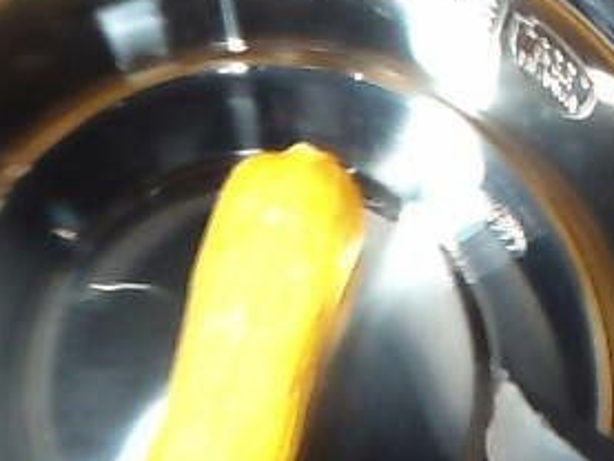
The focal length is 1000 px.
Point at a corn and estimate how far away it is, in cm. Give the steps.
Pixel: (280, 249)
Opposite edges: (169, 393), (301, 433)
Span in pixels = √((301 − 169)² + (433 − 393)²) = 138 px
Actual span ≈ 3.4 cm
Distance = focal length × actual span ÷ span in pixels = 1000 × 3.4 ÷ 138 = 24.6 cm
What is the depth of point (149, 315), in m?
0.293
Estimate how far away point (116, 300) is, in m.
0.296
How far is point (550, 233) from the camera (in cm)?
26.7
